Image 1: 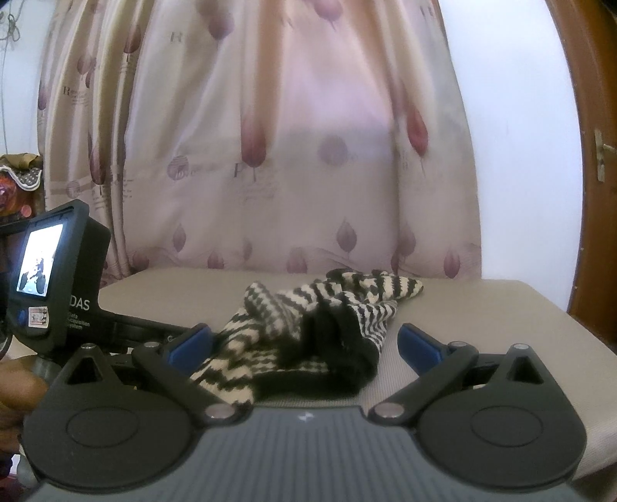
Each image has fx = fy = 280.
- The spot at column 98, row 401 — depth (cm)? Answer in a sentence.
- It's roughly 4.7 cm from the lens.
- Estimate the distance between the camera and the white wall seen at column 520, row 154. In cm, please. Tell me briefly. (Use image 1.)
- About 57.8 cm.
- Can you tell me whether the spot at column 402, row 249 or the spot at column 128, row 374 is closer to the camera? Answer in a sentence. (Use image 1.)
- The spot at column 128, row 374 is in front.
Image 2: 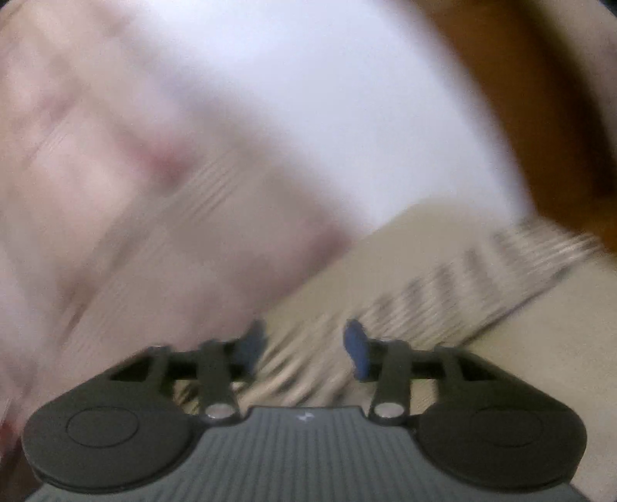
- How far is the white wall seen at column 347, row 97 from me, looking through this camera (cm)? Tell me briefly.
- Somewhere near 48.4 cm.
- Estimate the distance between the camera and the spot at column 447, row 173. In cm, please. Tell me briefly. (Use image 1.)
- Somewhere near 65.7 cm.
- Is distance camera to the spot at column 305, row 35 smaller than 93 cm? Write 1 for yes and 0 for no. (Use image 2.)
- 1
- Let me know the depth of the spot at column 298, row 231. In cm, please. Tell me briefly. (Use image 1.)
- Depth: 78.7 cm.
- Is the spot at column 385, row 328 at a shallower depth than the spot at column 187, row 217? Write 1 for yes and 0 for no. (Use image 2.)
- 1
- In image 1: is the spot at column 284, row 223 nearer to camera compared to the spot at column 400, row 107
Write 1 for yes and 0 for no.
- 0
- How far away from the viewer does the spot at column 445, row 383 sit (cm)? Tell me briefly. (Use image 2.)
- About 6.2 cm.
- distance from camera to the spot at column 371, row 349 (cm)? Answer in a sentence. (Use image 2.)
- The depth is 9.0 cm.
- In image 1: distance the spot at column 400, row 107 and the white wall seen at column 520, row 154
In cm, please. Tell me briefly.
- roughly 37.2 cm
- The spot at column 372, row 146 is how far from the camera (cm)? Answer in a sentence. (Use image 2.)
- Its depth is about 52.7 cm.
